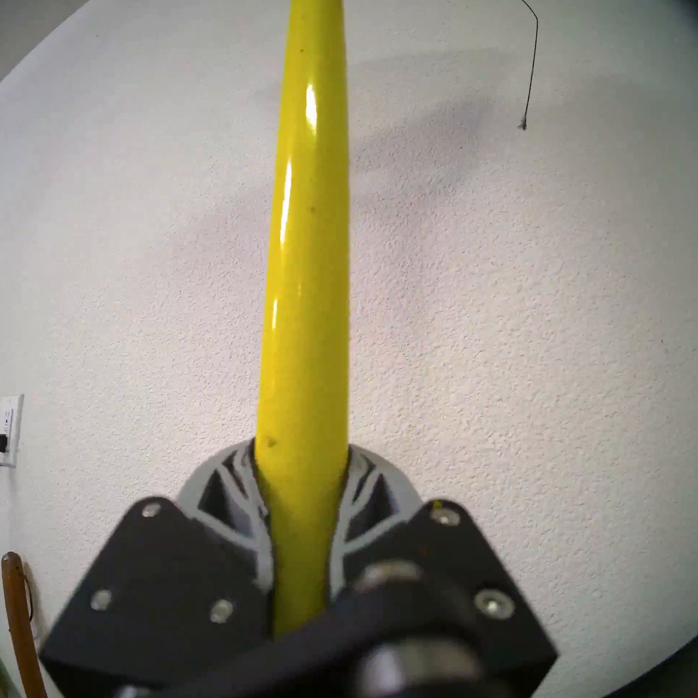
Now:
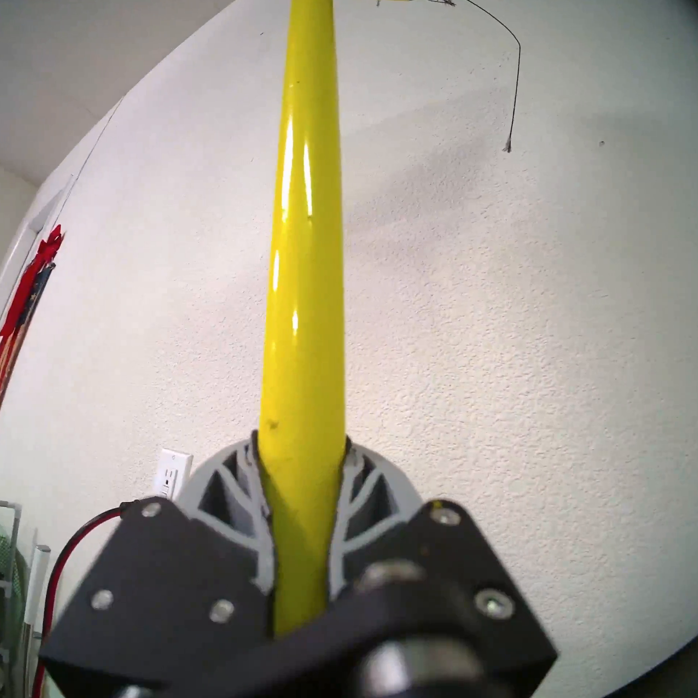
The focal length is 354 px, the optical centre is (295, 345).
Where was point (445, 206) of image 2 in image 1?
[187, 168]
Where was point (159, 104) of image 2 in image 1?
[10, 106]
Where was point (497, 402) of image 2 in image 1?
[204, 295]
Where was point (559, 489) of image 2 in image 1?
[238, 342]
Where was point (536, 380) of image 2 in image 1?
[226, 275]
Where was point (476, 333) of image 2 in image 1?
[195, 253]
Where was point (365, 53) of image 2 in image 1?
[160, 52]
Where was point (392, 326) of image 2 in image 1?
[149, 259]
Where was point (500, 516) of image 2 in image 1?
[204, 369]
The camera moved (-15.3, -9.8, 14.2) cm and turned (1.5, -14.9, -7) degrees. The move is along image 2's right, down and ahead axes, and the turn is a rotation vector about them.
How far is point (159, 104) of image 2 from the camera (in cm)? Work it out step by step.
Same point in image 1: (10, 106)
Lens distortion: too large to triangulate
Estimated depth ≈ 125.9 cm
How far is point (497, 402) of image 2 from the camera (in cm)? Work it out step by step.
Same point in image 1: (204, 295)
Lens distortion: too large to triangulate
Estimated depth ≈ 27.4 cm
